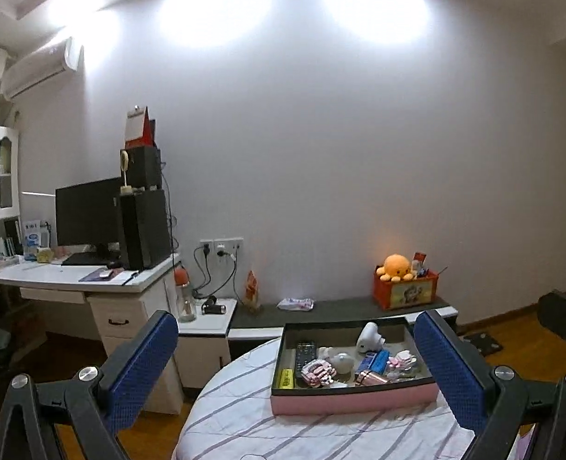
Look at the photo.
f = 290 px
[request] Is the yellow box located at column 285, row 378 more remote from the camera than the spot at column 464, row 17? Yes or no?
[reply] No.
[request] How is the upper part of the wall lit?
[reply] The top of the wall has bright, washed-out patches of light.
[request] Guess how far the spot at column 468, row 213 is from the lens. Measure in m.
[reply] It's roughly 1.54 meters from the lens.
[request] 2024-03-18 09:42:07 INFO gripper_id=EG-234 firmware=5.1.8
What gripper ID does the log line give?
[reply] The log line gives the gripper ID as EG-234.
[request] Is the distance from the camera to the spot located at column 370, row 379 smaller than the distance from the camera to the desk located at column 68, row 277? Yes or no?
[reply] Yes.
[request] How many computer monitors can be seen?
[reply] There is one computer monitor.
[request] The pink-sided tray located at column 352, row 402 or the round worktop located at column 324, row 458: which one is nearer the camera?
[reply] I'd say the round worktop.
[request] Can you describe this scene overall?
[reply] This is a room with a plain pale wall, a desk with computer equipment on the left, and a low cabinet along the wall. In front is a white marble-patterned table holding a tray of assorted small items. Two dark gripper fingers reach in from the sides of the picture.
